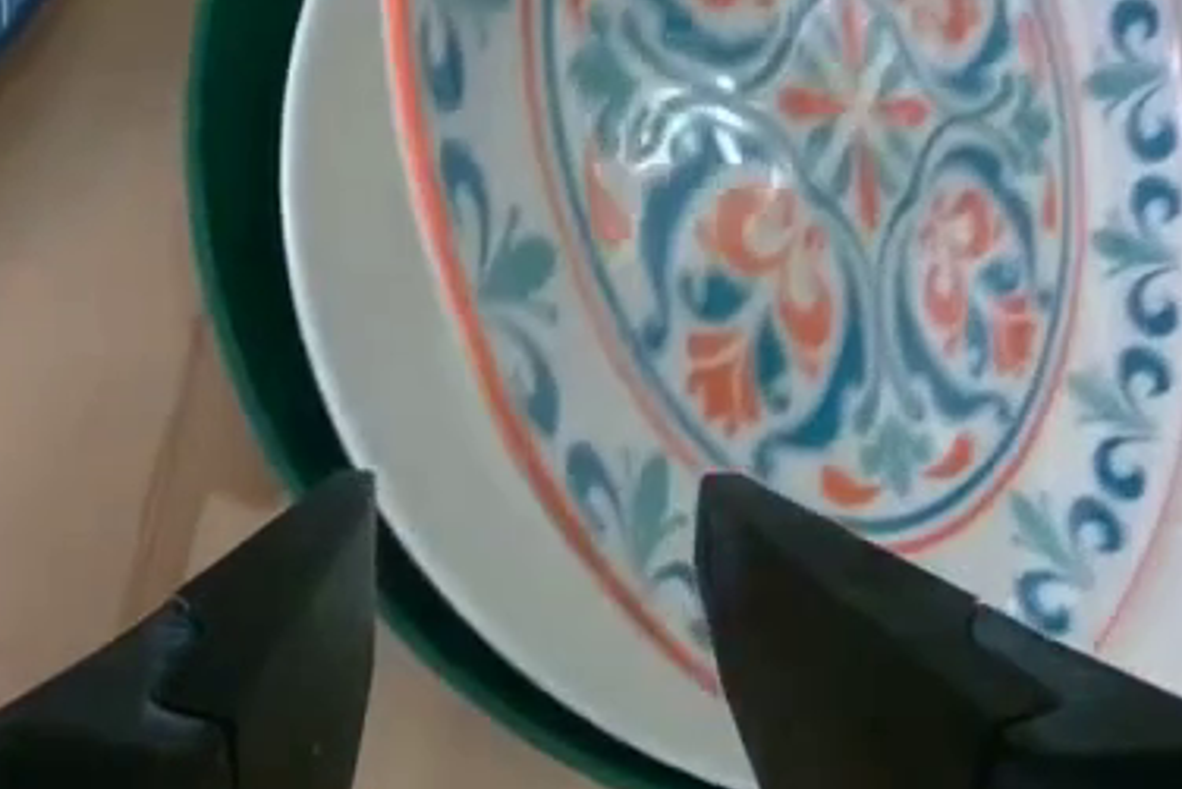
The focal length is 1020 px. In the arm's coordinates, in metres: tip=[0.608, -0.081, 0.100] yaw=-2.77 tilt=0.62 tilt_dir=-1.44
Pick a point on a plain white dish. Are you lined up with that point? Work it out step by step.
Plain white dish: pixel (375, 441)
Where the gripper would land if it went straight down: (459, 540)
Gap right in the image ≈ -0.014 m
Gap up in the image ≈ 0.015 m
Image right, in the arm's axes = (cos(yaw), sin(yaw)) = (cos(-2.77), sin(-2.77)) = (-0.932, -0.363)
Image up, in the arm's axes = (-sin(yaw), cos(yaw)) = (0.363, -0.932)
Move = gap right * image right + gap up * image up = -0.014 * (-0.932, -0.363) + 0.015 * (0.363, -0.932) = (0.018, -0.009) m
Goal = tip + move = (0.608, -0.081) + (0.018, -0.009) = (0.626, -0.090) m
Length of the move = sqrt(0.018^2 + (-0.009)^2) = 0.02012 m
Lined up (within 0.02 m)? 0.02012 >= 0.02, so no
